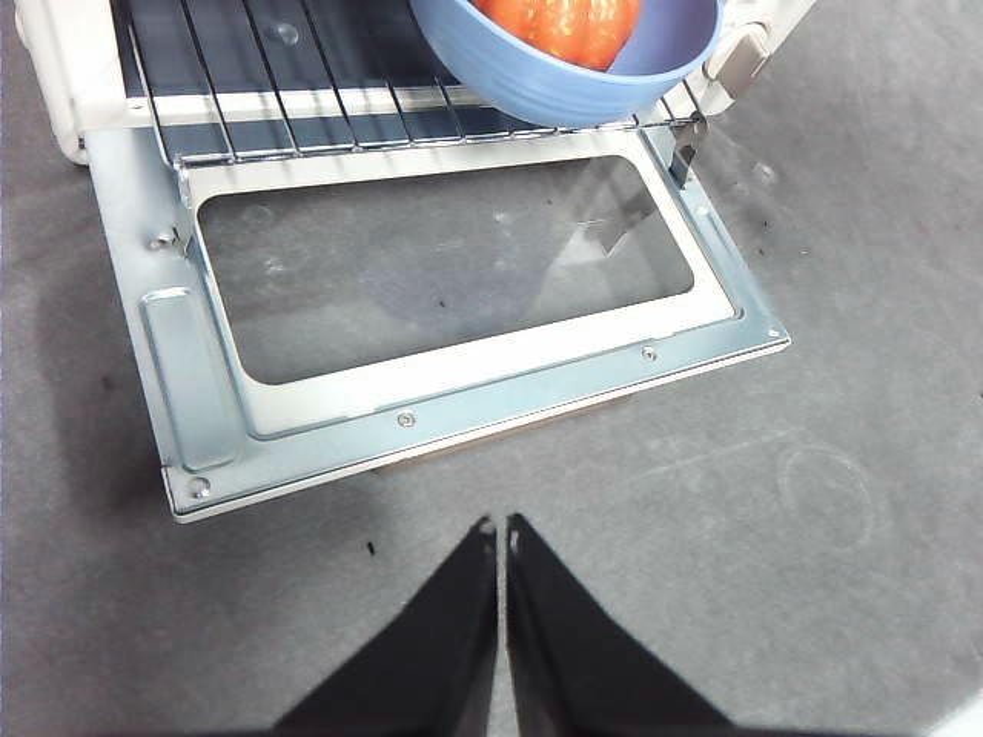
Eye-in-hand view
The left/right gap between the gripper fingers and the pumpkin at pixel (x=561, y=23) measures 21 mm to the right.
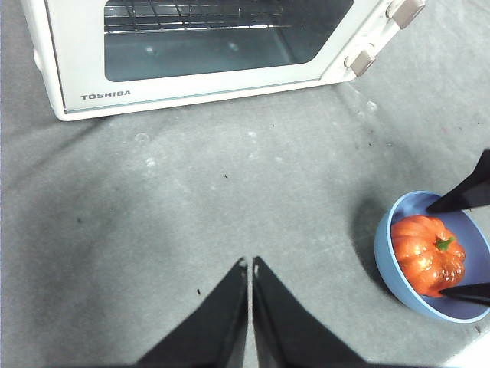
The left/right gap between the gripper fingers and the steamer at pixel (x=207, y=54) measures 53 mm to the left.
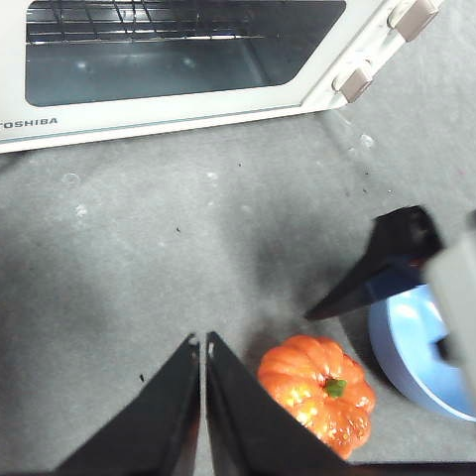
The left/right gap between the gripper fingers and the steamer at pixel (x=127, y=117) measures 61 mm to the left.
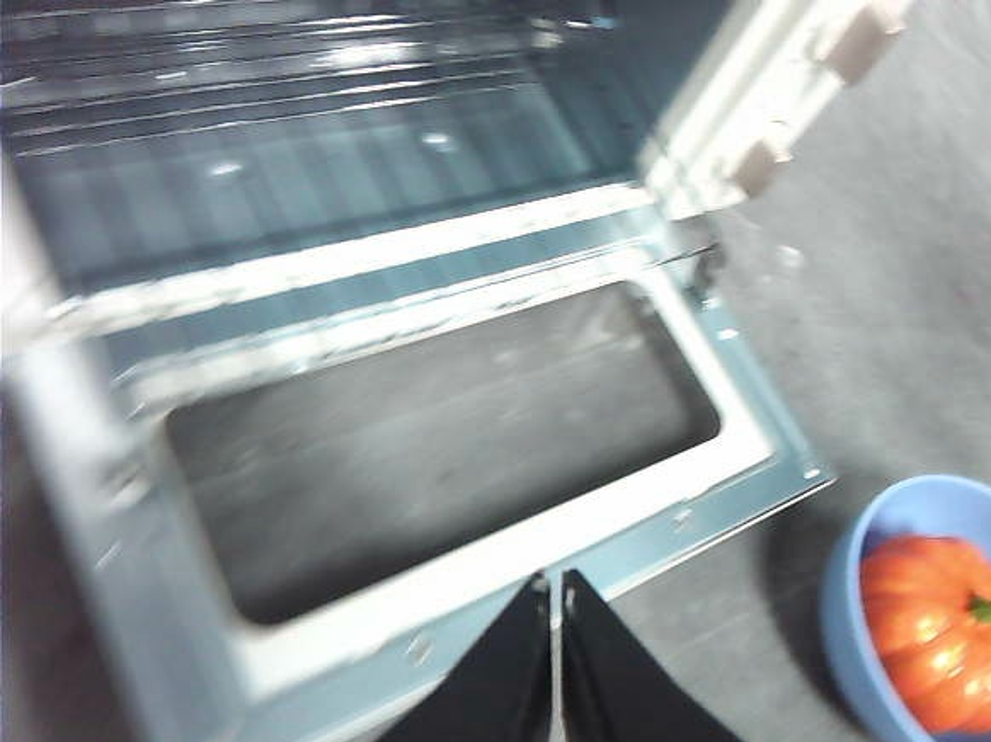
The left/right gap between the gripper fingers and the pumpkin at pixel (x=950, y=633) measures 159 mm to the right.
